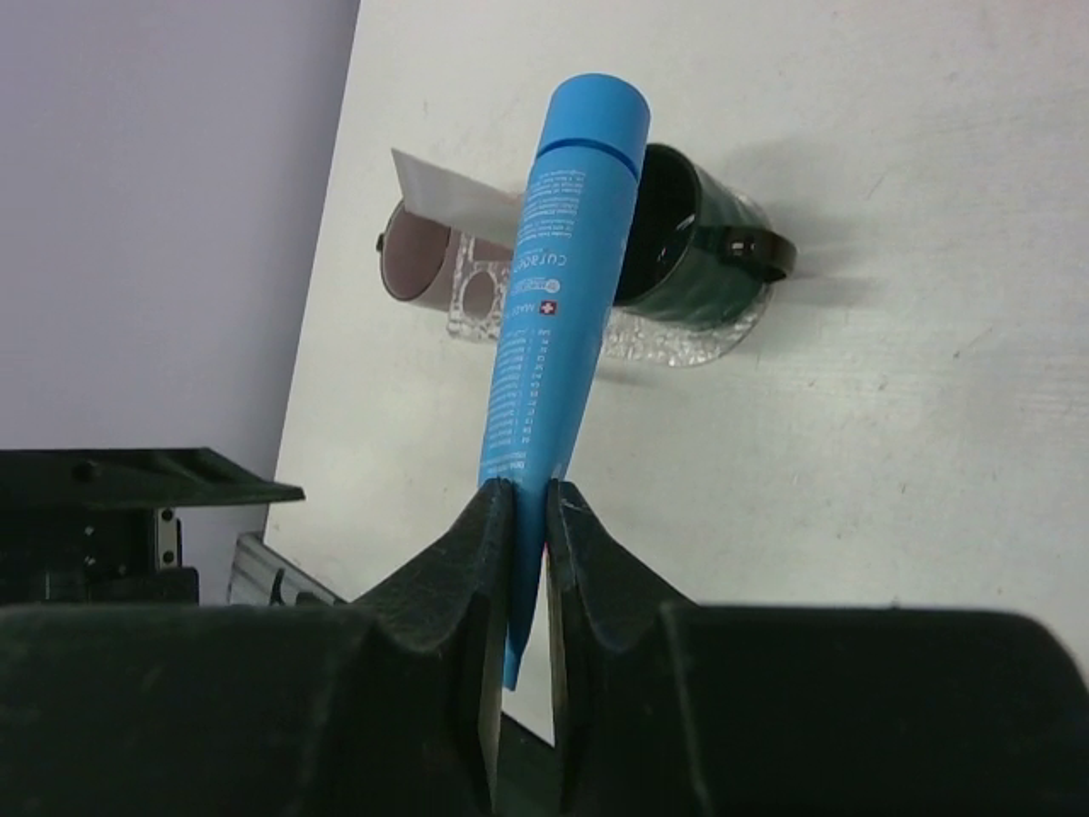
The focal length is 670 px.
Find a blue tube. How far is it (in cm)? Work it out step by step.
Pixel: (584, 177)
Edges: (494, 368), (590, 389)
Size in pixels = √((590 − 494)² + (389 − 368)²) = 98 px
Real size ≈ 2.3 cm
Distance = focal length × real size ÷ size in pixels = 670 × 2.3 ÷ 98 = 15.7 cm
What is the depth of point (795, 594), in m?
0.355
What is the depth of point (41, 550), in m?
0.268
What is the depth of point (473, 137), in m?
0.615
